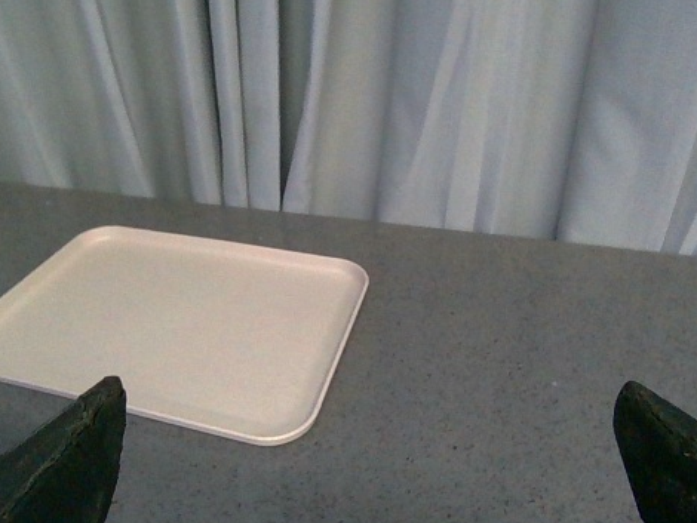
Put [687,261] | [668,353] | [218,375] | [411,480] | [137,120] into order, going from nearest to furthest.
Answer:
1. [411,480]
2. [218,375]
3. [668,353]
4. [687,261]
5. [137,120]

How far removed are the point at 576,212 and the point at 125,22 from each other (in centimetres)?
50.8

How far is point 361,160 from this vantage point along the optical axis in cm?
64.4

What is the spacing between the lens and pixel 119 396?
0.314ft

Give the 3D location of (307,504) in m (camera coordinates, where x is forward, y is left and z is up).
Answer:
(0.353, 0.025, -0.147)

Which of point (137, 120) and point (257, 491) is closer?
point (257, 491)

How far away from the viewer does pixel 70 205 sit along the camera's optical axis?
0.708m

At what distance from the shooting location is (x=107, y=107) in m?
0.650

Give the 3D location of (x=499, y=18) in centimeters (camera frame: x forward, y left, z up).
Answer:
(51.5, -13.0, 21.0)

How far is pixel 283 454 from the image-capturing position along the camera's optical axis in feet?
1.264

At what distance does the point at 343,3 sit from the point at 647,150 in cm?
30.9

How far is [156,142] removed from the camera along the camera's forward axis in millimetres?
686

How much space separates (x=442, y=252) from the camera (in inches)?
24.20

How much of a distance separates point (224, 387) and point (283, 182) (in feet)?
0.997

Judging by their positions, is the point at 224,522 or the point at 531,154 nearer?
the point at 224,522

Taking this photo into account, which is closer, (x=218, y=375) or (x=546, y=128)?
(x=218, y=375)

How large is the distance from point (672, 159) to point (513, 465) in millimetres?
329

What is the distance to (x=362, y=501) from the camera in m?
0.356

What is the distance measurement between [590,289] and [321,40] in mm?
344

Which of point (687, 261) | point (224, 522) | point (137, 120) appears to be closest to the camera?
point (224, 522)

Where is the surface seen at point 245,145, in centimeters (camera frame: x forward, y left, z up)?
(64.6, 11.4, 12.7)

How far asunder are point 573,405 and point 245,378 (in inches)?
9.45

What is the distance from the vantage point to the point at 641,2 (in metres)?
0.482
